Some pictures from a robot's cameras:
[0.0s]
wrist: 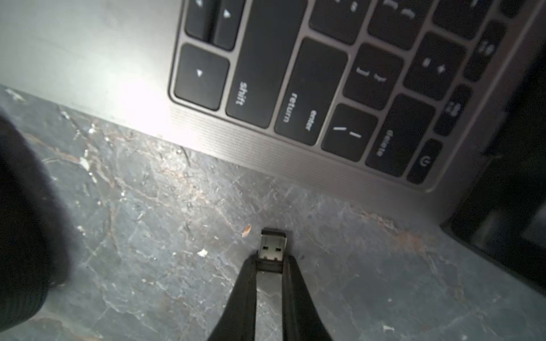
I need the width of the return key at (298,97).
Around 1.7 centimeters across.
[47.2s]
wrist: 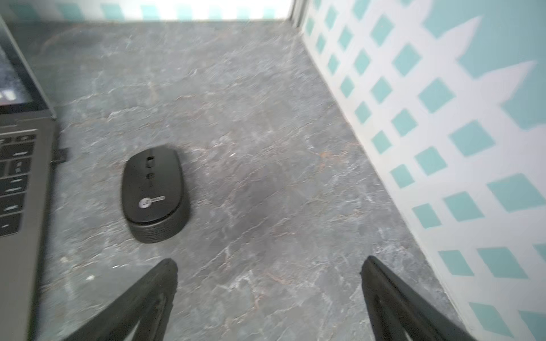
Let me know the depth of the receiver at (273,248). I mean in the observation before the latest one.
Somewhere near 9.2 centimeters.
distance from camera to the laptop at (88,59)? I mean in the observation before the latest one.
About 7.0 centimeters from the camera.
